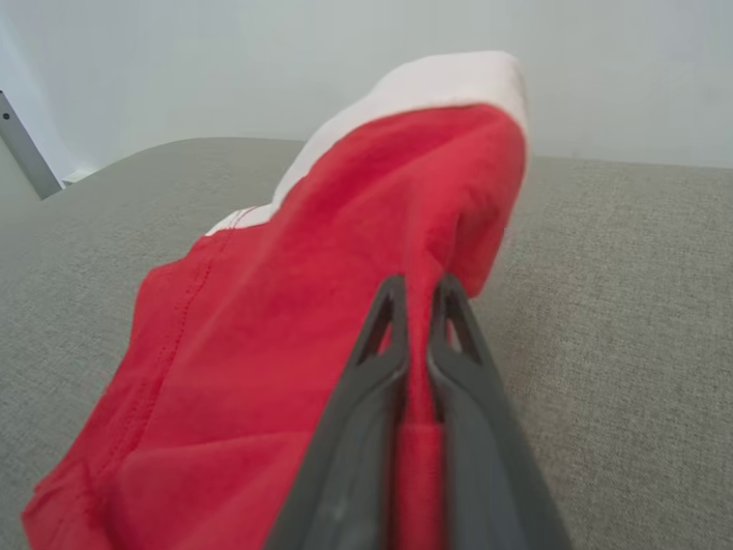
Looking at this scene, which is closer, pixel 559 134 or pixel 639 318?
pixel 639 318

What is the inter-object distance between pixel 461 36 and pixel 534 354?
0.402 meters

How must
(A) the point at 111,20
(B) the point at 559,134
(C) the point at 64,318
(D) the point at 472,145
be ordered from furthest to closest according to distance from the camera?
(A) the point at 111,20, (B) the point at 559,134, (C) the point at 64,318, (D) the point at 472,145

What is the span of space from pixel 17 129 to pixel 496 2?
1.012m

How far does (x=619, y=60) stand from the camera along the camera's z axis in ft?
1.393

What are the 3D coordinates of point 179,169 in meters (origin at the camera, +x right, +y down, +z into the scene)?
(-0.149, -0.085, 0.424)

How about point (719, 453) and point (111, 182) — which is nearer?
point (719, 453)

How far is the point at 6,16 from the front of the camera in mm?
898

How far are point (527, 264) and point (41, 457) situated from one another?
0.751 feet

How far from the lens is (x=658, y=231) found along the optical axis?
24.6cm

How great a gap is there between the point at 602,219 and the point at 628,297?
0.068 metres

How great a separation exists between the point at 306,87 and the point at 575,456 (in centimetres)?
57.8

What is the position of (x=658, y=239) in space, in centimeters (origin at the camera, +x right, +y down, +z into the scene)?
(14.8, -1.7, 24.0)

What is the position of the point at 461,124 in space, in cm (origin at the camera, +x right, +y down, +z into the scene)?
(2.3, -3.7, 12.3)

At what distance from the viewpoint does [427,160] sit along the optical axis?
0.119 meters

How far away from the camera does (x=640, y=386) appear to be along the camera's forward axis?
179 mm

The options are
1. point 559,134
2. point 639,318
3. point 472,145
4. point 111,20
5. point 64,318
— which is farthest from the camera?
point 111,20

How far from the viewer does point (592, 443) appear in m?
0.169

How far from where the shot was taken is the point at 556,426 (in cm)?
17.7

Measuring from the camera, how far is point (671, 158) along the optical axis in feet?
1.480

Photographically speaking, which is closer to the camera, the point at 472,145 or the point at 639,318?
the point at 472,145

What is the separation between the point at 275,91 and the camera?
26.49 inches

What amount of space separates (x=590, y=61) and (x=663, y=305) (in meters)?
0.326
